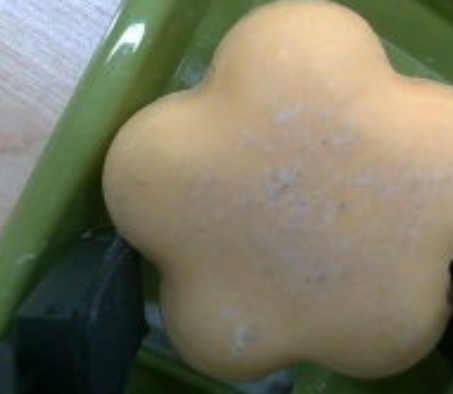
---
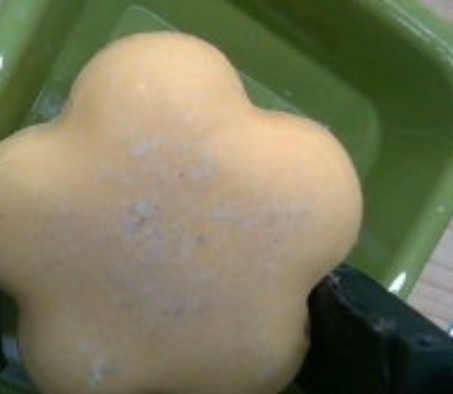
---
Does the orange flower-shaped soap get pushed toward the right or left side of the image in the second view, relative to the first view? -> left
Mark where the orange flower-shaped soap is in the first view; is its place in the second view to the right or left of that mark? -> left
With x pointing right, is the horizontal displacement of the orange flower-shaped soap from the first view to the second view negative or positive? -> negative
